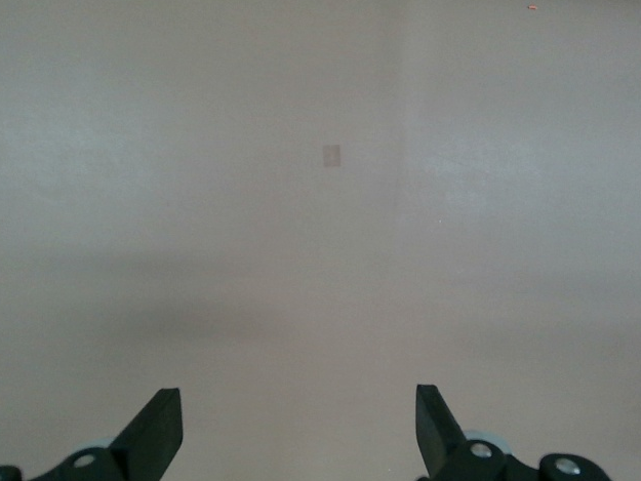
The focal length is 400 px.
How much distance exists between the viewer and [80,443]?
582 mm

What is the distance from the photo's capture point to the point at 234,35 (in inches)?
21.02

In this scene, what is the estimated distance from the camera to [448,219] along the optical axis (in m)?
0.565

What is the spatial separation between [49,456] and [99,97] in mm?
522

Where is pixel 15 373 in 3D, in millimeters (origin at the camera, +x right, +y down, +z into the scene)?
(-437, 191, 570)

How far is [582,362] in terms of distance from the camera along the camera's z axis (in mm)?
590

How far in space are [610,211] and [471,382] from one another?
1.059ft

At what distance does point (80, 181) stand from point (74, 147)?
0.046 metres

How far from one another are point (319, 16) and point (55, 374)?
62.5cm

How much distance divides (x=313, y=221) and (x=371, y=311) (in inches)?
6.12

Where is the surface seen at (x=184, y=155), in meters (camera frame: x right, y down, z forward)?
(-0.187, -0.117, 0.547)

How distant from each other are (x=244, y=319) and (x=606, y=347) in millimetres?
544

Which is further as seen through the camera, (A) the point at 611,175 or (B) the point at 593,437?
(B) the point at 593,437

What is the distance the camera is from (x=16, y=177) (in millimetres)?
544

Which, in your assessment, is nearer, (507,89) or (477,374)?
(507,89)

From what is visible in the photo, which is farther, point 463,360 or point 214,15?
point 463,360

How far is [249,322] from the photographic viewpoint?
572mm

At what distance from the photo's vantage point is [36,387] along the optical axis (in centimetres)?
57.2

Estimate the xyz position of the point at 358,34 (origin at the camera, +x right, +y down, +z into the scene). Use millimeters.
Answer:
(51, -280, 538)

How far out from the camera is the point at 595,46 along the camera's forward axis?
1.797ft

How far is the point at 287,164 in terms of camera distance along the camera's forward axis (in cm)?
55.2
